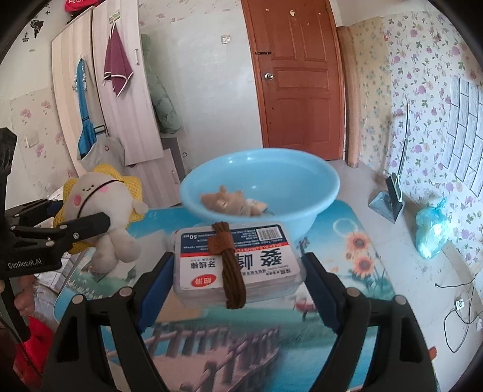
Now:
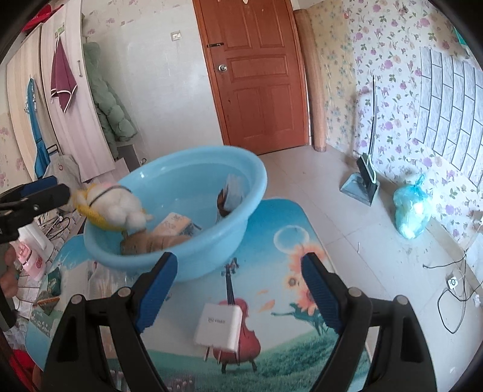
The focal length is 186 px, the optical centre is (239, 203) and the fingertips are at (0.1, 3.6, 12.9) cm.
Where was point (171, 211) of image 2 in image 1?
[247, 197]
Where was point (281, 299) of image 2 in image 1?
[342, 266]
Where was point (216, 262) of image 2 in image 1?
[292, 238]
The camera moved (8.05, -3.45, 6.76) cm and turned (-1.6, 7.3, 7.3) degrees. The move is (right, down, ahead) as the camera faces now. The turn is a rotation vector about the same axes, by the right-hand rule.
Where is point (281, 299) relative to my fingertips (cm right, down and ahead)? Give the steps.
Same point in image 1: (342, 266)
Lens distortion: large, but it mostly cancels out here
With the camera's turn undone = (342, 266) rotated by (1.6, -7.3, -7.3) degrees = (319, 245)
Shift in y = 245 - 299 = -54 px
Pixels from centre = 245 - 203 = 42 px
Depth = (focal length * move down - pixels from centre * move ahead) / shift = (186 * (-3.45) - 42 * 6.76) / (-54) = (-641.7 - 283.92) / (-54) = -925.62 / (-54) = 17.1 cm
Right of the camera ≈ 4.4 cm
Down from the camera ≈ 10.0 cm
Offset = (right, down, depth) - fingertips = (4.4, 10.0, 17.1) - (0.1, 3.6, 12.9) = (4.3, 6.4, 4.2) cm
Is that point where the fingertips would close? no
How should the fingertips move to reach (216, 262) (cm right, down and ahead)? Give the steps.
Same point in image 1: (292, 238)
Lens distortion: too large to triangulate
Estimated depth ≈ 19.6 cm
Right of the camera ≈ -2.5 cm
Down from the camera ≈ 6.5 cm
Offset = (right, down, depth) - fingertips = (-2.5, 6.5, 19.6) - (0.1, 3.6, 12.9) = (-2.6, 2.9, 6.7) cm
Is that point where the fingertips would close? no
